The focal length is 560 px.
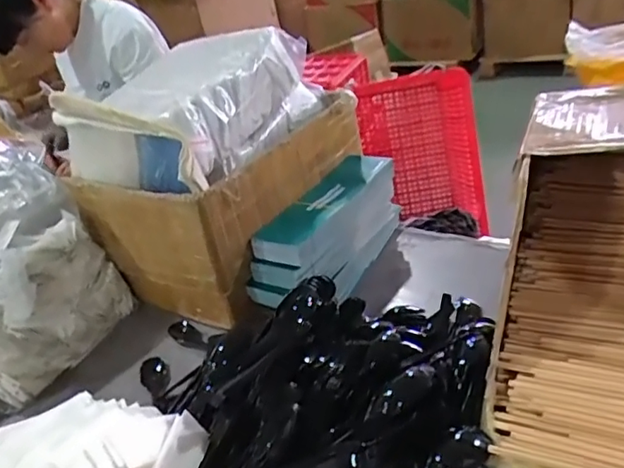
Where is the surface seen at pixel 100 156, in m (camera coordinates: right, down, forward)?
(-0.295, -0.108, 0.785)

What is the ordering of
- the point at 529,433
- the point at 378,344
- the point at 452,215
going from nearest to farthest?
the point at 529,433
the point at 378,344
the point at 452,215

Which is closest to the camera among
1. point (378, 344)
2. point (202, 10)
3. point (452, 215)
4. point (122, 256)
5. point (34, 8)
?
point (378, 344)

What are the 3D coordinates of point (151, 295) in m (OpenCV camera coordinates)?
(-0.247, 0.095, 0.867)

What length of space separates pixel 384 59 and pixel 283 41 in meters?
1.733

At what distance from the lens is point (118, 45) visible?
4.245ft

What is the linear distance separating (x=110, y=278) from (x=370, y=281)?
390 millimetres

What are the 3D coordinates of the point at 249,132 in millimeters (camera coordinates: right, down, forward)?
(-91, -149, 824)

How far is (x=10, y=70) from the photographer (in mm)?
2145

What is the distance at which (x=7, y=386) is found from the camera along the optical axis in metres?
0.718

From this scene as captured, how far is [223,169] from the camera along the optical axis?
0.778 metres

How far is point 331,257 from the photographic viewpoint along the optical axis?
0.815 metres

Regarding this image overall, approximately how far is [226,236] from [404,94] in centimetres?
126.3

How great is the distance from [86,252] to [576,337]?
0.645 m

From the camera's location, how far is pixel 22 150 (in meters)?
0.826

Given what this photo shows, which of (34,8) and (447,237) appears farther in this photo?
(34,8)

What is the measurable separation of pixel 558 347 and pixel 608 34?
638 mm

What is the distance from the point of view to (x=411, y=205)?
1964mm

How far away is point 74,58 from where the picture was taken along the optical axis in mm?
1389

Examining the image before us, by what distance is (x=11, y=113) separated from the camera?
6.117ft

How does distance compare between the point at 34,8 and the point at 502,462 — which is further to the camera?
the point at 34,8

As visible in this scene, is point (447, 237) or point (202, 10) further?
point (202, 10)

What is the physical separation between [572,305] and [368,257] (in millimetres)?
321
